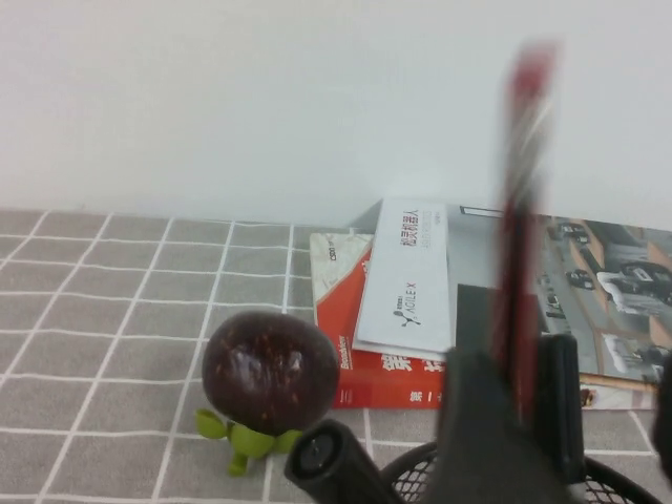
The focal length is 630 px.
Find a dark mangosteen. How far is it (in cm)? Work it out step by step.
Position in the image: (270, 370)
Edges: (207, 436), (316, 327)
Span in pixels = √((316 - 207)² + (436 - 327)²) = 154 px
Actual span ≈ 7.5 cm
Depth = focal length · actual span / span in pixels = 630 · 7.5 / 154 = 30.7 cm
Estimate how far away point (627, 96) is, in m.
0.464
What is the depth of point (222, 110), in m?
0.483
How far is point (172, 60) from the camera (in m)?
0.462
